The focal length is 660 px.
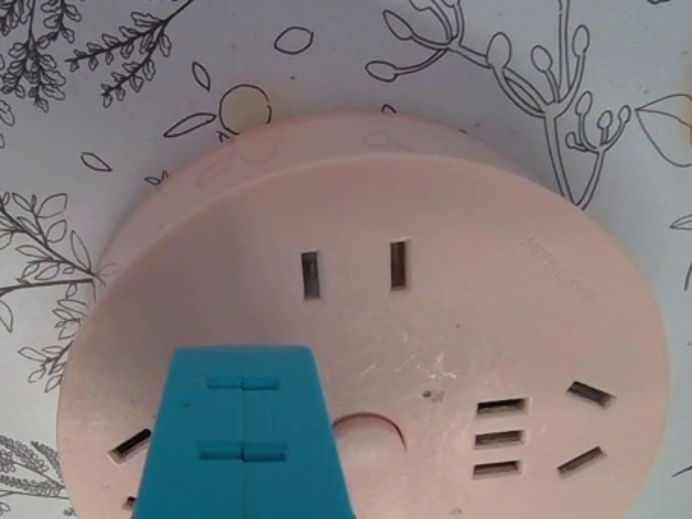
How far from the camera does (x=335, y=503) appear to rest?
2.50 inches

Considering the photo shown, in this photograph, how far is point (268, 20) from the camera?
4.26 inches

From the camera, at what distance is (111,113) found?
0.109 metres

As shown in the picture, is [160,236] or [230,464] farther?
[160,236]

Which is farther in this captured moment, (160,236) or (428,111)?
(428,111)

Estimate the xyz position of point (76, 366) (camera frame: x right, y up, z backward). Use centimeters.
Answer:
(-4.1, -1.6, -9.5)

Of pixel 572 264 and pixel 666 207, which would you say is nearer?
pixel 572 264

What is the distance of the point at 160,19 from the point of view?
0.105 metres

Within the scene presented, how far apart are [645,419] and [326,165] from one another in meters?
0.070

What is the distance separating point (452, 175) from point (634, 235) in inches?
2.29

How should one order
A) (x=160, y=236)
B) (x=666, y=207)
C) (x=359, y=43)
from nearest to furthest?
(x=160, y=236), (x=359, y=43), (x=666, y=207)

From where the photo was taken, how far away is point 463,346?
10.5 centimetres

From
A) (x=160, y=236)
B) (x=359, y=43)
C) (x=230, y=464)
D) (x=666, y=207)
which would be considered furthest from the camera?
(x=666, y=207)

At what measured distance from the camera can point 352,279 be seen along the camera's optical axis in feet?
0.317

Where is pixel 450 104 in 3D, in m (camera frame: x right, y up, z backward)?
(0.017, 0.027, -0.120)

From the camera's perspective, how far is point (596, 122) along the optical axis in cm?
12.6

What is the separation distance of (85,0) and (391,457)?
8.9cm

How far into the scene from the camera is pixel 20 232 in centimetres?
11.3

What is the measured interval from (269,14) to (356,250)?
43 millimetres

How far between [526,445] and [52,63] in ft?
0.332

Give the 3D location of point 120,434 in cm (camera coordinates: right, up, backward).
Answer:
(-3.7, -2.8, -10.2)

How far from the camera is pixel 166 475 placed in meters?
0.064

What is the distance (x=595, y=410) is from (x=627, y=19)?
65mm
